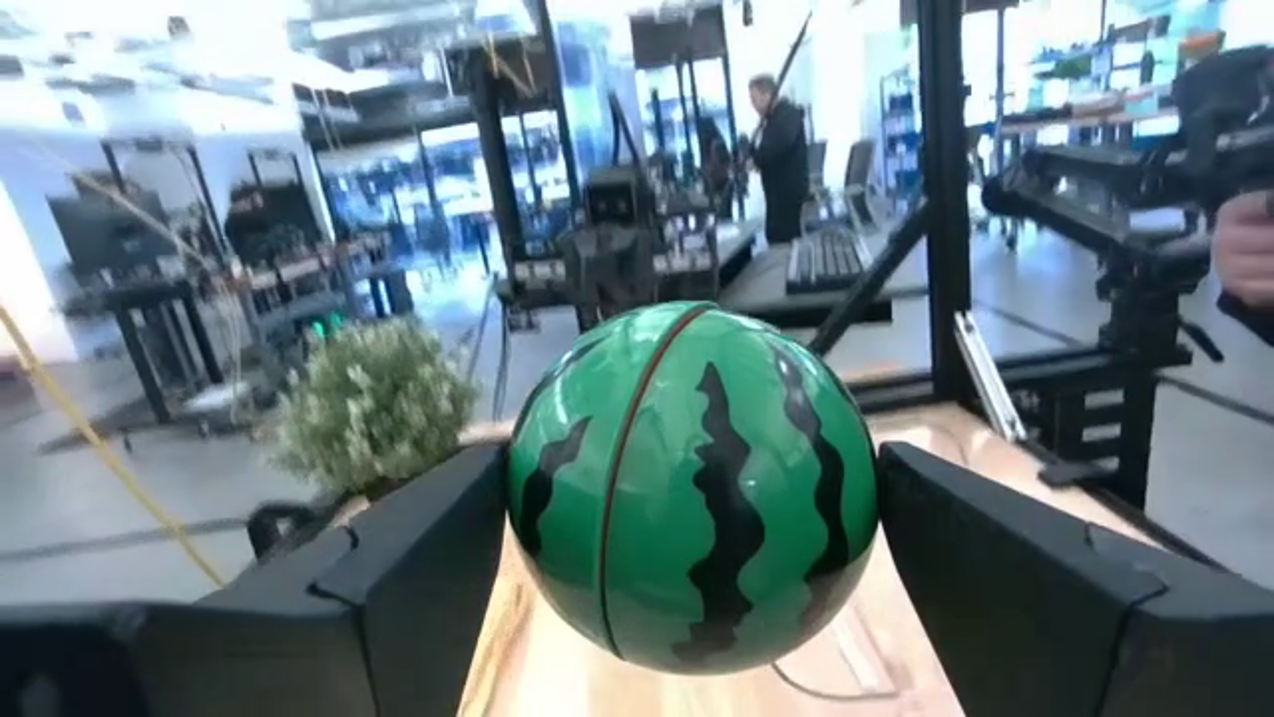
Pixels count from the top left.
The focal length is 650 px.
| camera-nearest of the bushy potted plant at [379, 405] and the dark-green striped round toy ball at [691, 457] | The dark-green striped round toy ball |
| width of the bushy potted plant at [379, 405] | 14.2 centimeters |
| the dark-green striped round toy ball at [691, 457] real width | 5.7 centimeters |
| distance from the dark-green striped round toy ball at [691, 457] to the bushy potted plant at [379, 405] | 52.2 centimeters |
